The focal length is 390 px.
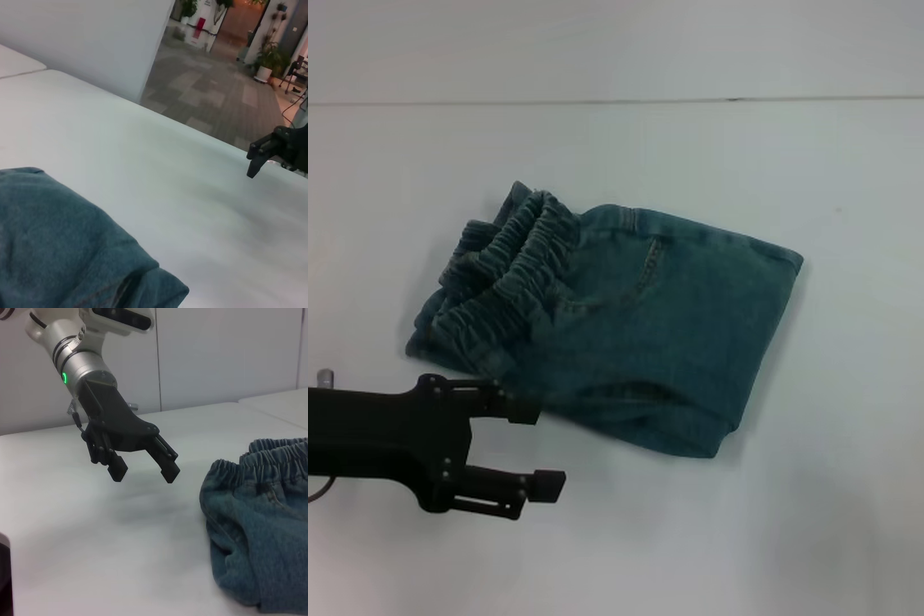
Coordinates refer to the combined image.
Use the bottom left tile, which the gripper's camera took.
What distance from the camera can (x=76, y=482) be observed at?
2.018 ft

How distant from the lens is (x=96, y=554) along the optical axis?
0.44 m

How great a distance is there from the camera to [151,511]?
0.51m

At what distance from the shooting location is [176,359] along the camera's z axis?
36.64 inches

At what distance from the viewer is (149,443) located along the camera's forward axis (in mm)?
436

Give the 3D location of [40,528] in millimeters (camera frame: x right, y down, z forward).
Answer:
(-143, 84, 495)

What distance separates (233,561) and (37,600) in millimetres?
193

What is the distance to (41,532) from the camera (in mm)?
485

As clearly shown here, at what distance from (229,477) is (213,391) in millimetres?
563

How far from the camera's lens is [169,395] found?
96.5 centimetres

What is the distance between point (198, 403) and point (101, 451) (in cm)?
62.3

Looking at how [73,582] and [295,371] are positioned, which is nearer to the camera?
[73,582]

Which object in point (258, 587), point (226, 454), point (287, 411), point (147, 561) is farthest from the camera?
point (287, 411)

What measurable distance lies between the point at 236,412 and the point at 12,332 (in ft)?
1.69

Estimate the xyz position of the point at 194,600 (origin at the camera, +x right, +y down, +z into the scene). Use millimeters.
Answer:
(37, 129, 362)

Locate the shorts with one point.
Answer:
(287, 527)

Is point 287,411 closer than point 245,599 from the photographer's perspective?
No

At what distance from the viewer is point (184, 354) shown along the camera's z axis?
3.051ft
